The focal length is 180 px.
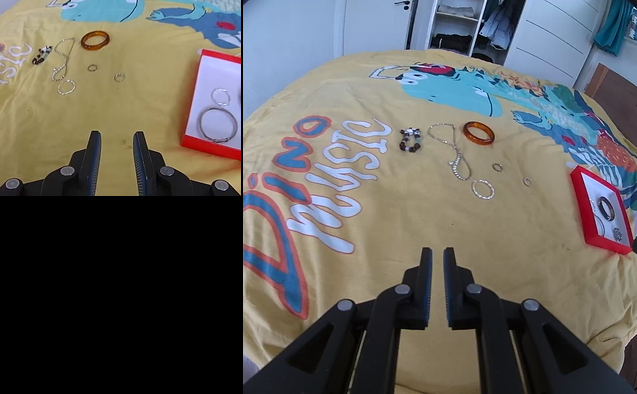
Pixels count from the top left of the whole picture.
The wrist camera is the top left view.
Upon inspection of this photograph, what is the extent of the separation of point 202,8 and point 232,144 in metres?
0.47

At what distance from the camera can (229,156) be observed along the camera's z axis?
22.1 cm

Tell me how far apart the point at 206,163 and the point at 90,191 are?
218 millimetres

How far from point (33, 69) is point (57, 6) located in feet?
1.37

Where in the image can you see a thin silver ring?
(220,96)

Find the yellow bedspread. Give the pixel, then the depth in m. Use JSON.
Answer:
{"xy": [142, 96], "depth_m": 0.326}

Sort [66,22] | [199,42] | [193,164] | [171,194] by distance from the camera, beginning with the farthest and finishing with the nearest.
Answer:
[66,22], [199,42], [193,164], [171,194]

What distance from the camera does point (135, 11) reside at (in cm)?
54.4

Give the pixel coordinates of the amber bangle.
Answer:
(95, 40)

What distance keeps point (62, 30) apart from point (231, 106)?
50.5 centimetres

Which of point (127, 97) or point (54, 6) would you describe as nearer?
point (127, 97)

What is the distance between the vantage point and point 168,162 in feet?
0.80

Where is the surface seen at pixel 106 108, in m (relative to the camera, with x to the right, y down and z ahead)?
(-0.025, 0.018, 0.319)

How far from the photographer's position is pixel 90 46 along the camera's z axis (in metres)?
0.44

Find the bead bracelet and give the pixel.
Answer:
(42,55)

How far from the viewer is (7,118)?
1.059ft

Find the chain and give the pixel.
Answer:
(63, 68)

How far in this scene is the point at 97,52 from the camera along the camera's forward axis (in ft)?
1.40

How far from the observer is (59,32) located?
516mm

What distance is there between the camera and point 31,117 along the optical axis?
0.32 meters

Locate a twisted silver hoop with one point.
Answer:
(66, 87)

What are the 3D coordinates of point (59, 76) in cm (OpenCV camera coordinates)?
(-13.9, -4.8, 39.2)

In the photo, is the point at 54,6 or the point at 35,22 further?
the point at 54,6
